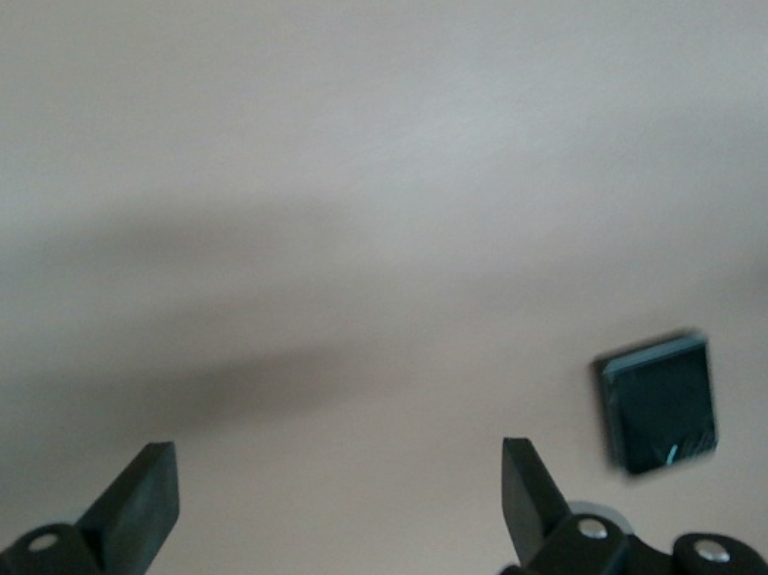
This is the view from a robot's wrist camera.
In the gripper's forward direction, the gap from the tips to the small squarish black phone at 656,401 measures 17.8 cm.
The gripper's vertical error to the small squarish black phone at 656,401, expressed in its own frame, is 5.4 cm down.
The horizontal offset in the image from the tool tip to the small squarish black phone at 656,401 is 18.7 cm to the right.
